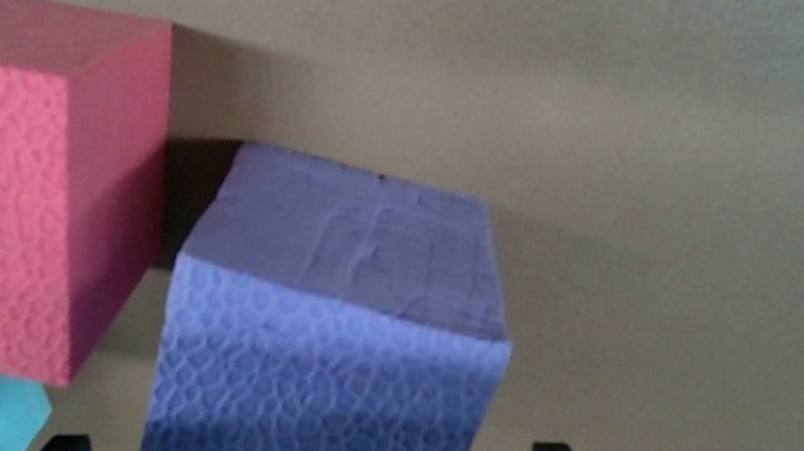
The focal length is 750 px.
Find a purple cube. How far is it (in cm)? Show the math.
Location: (325, 354)
Endpoints: (166, 319), (489, 404)
Size in pixels = sqrt((489 - 166)**2 + (404 - 319)**2) = 334 px
Physical size ~ 5.8 cm
Depth = focal length * physical size / size in pixels = 750 * 5.8 / 334 = 13.0 cm
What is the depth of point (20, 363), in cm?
13.7
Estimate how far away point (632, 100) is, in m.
0.170
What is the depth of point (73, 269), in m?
0.132
